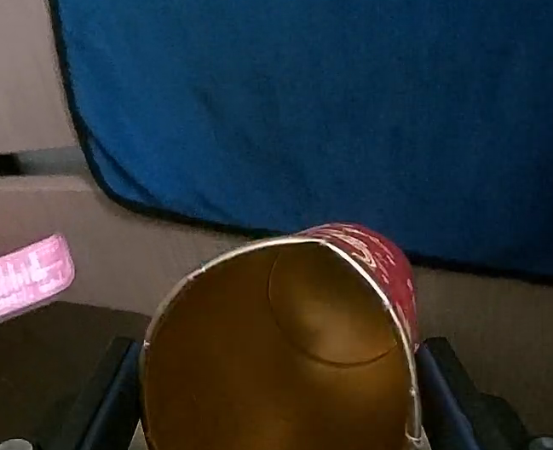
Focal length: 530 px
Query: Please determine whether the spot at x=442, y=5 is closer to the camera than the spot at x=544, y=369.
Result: yep
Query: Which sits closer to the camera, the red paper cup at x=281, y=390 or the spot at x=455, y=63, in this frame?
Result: the red paper cup at x=281, y=390
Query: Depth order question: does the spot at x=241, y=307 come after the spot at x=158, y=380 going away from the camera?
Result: yep
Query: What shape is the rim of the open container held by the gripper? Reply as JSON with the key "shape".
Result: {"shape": "round"}
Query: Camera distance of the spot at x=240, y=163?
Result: ~0.271 m
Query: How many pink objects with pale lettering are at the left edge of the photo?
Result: Just one
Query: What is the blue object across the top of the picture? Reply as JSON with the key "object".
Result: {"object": "cloth"}
